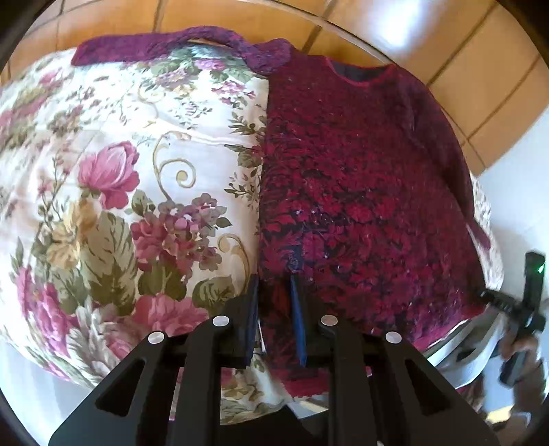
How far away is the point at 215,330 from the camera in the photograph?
7.1 cm

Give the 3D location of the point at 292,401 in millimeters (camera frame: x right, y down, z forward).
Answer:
(11, 103, 98)

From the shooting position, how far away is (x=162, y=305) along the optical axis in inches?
3.91

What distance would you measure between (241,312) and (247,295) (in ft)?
0.038

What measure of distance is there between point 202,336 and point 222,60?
39.8 centimetres

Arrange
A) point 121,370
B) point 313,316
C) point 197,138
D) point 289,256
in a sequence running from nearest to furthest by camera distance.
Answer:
point 121,370 → point 313,316 → point 289,256 → point 197,138

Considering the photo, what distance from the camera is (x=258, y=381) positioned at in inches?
3.82

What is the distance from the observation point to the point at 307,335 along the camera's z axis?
72 millimetres

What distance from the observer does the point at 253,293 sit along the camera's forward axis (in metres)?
0.097

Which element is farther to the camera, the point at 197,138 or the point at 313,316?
the point at 197,138

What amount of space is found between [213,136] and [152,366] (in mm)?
173

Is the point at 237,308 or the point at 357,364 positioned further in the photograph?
the point at 237,308

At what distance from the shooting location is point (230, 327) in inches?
2.91

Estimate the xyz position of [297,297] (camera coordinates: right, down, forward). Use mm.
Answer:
(11, 31, 95)

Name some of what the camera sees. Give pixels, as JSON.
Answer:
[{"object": "sweater", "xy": [360, 192]}, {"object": "wall panelling", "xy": [463, 51]}, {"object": "floral bed", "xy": [130, 206]}]

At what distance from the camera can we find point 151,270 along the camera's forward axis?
0.104 metres

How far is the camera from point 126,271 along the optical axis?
0.098 meters

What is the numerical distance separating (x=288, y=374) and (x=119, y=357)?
0.093 m
